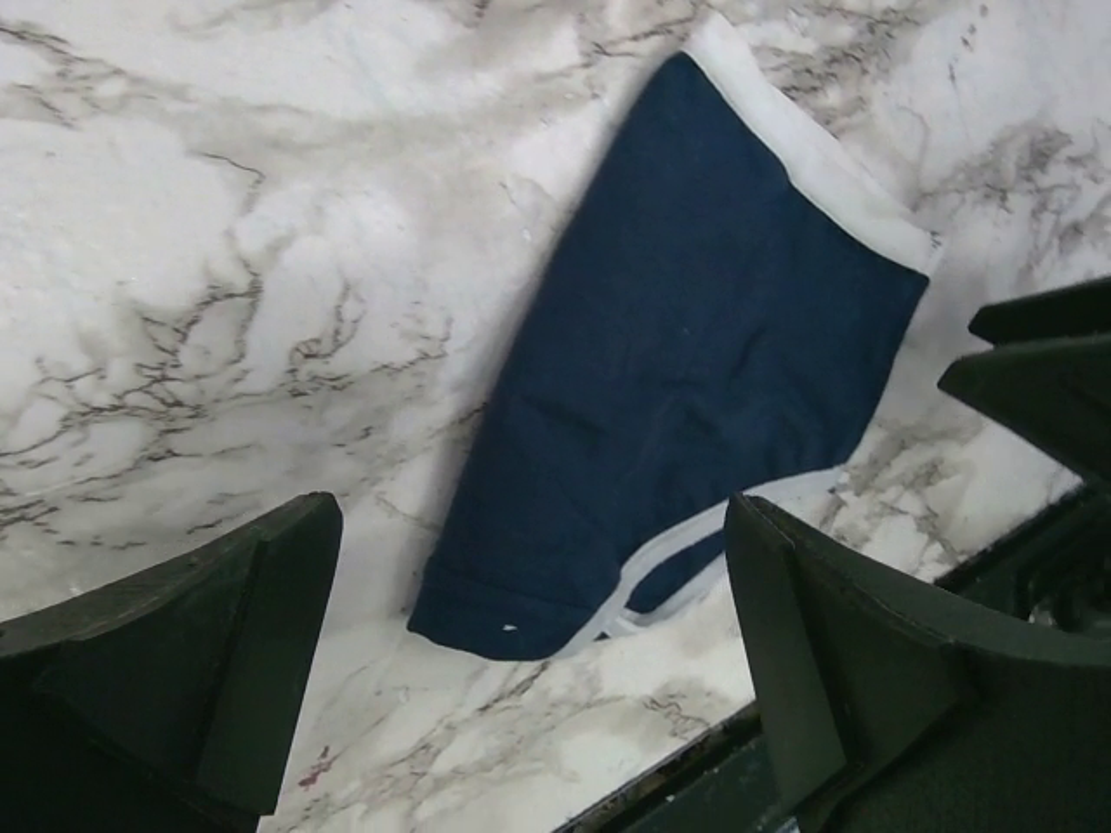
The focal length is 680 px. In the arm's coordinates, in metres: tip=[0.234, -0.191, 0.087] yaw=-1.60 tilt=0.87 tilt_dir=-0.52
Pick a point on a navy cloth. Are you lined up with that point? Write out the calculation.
Navy cloth: pixel (712, 334)
Spot straight below the gripper: (423, 457)
Offset right in the picture ≈ 0.106 m
Offset up in the picture ≈ 0.039 m
Picture right, in the arm's axes = (cos(yaw), sin(yaw)) = (cos(-1.60), sin(-1.60)) = (-0.029, -1.000)
Picture up, in the arm's axes = (-sin(yaw), cos(yaw)) = (1.000, -0.029)
Move = offset right · picture right + offset up · picture up = 0.106 · (-0.029, -1.000) + 0.039 · (1.000, -0.029) = (0.036, -0.107) m
New position = tip + move = (0.234, -0.191) + (0.036, -0.107) = (0.270, -0.298) m
Distance to move = √(0.036² + (-0.107)²) = 0.113 m
Lined up (within 0.02 m)? 0.113 ≥ 0.02, so no
